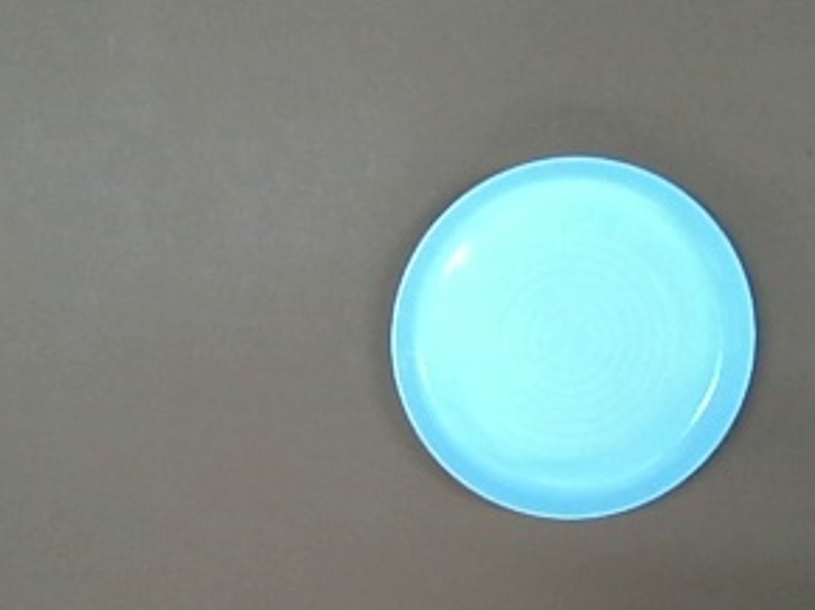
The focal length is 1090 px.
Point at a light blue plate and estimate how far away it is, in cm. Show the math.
Location: (574, 302)
Edges: (392, 338), (754, 338)
Size in the image = 754 - 392 = 362 px
True size ≈ 18.6 cm
Depth = focal length · true size / size in the image = 1090 · 18.6 / 362 = 56.0 cm
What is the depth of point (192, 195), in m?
0.589
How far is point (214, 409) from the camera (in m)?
0.607
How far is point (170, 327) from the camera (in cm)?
60.2
